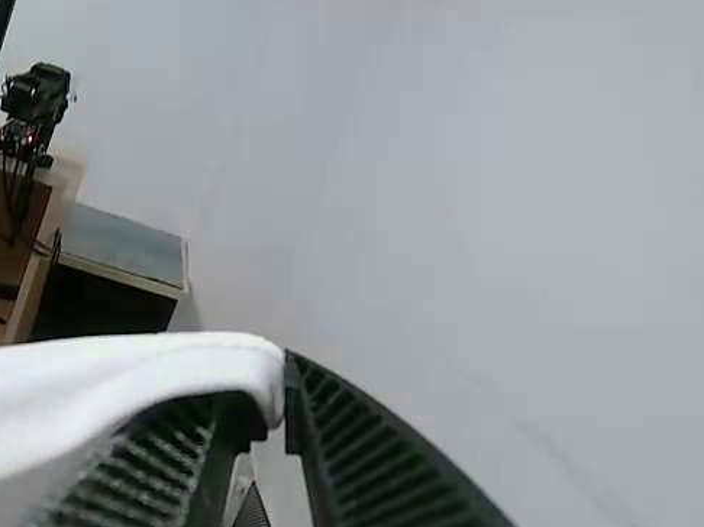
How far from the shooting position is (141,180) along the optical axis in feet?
4.79

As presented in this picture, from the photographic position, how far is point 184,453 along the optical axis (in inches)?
3.87

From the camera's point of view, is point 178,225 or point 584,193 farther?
point 178,225

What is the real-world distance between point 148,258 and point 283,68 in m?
0.54

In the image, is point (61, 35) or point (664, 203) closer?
point (664, 203)

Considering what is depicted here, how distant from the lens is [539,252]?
27.50 inches

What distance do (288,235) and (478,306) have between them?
23.56 inches

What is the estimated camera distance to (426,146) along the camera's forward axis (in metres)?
0.95

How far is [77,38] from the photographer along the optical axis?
4.375 ft

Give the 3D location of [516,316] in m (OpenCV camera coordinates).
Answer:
(0.171, 0.055, 0.704)

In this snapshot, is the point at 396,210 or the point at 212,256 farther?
the point at 212,256

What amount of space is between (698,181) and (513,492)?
32.7cm

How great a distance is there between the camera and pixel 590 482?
576mm

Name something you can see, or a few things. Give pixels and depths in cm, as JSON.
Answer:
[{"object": "white wall", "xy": [507, 196], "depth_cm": 76.8}]

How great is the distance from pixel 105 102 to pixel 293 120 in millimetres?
413

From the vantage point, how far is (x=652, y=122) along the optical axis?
2.025 ft

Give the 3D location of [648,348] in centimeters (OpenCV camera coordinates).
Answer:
(24.1, 6.9, 55.8)

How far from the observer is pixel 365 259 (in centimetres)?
101.5
